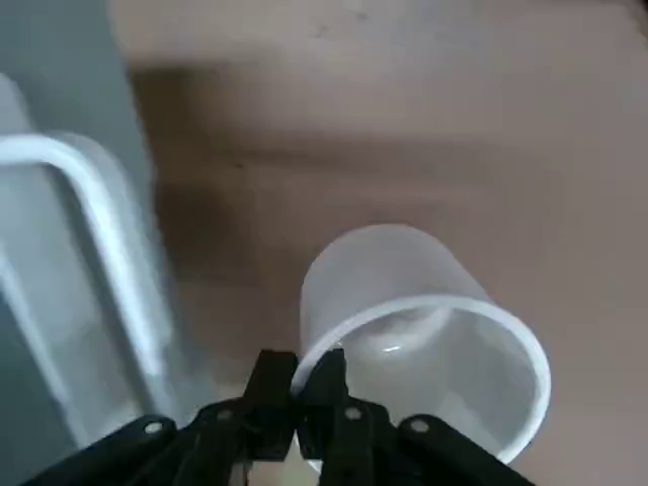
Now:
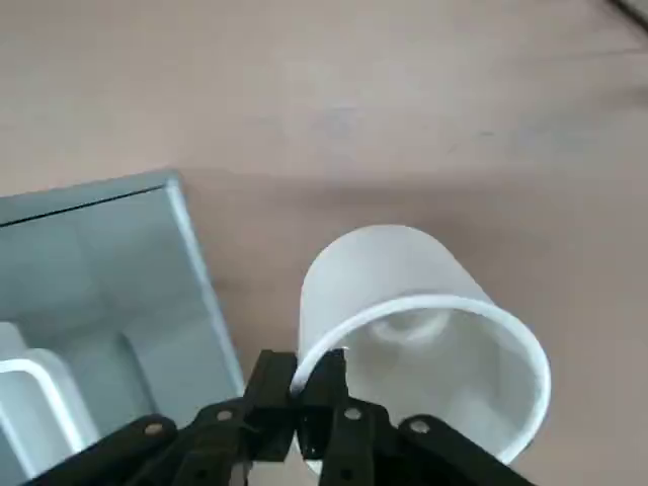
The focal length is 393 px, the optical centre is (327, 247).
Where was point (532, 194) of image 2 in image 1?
[409, 105]
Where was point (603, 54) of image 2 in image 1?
out of view
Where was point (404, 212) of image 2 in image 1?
[256, 111]
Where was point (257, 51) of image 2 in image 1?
out of view
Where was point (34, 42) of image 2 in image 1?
out of view
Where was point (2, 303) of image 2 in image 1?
out of view
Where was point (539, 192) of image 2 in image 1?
[417, 104]
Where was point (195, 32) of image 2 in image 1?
out of view
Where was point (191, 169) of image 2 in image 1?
out of view
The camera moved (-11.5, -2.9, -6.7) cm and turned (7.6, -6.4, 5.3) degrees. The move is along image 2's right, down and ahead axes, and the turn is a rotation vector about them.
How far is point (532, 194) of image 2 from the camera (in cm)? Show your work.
Same point in image 1: (409, 105)
Lens distortion: small
With the camera's turn undone = (409, 105) rotated by (-7.6, 6.4, -5.3) degrees = (441, 150)
Shift in x = 441 - 532 = -91 px
Pixels from centre = 441 - 327 = 114 px
Depth = (focal length * move right - pixels from centre * move ahead) / shift = (393 * (-11.5) - 114 * (-6.7)) / (-91) = (-4519.5 - (-763.8)) / (-91) = -3755.7 / (-91) = 41.3 cm
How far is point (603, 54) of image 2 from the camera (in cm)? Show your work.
Same point in image 1: out of view, so can't triangulate
Depth ≈ 36.2 cm
